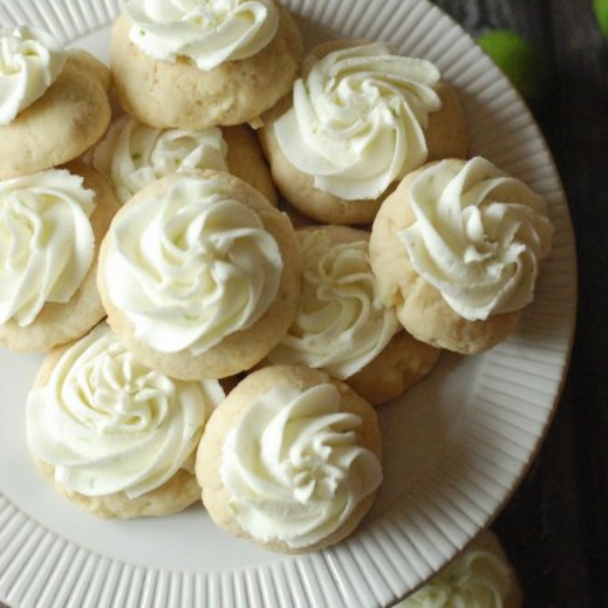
How wide is the white frosting swirl at 115,419 from the gripper's point of view, in inches?
=> 2.0
Give me the width of the cookie at 358,129, please. In inches, please.
=> 2.3
Grasp planning: width of the key lime sugar cookie at 199,275, in inches?
=> 2.2
what is distance of the white frosting swirl at 115,419 to the camera
In inches, please.
=> 17.5
Need depth of the cookie at 358,129 from the camera. In inches, please.
=> 18.4
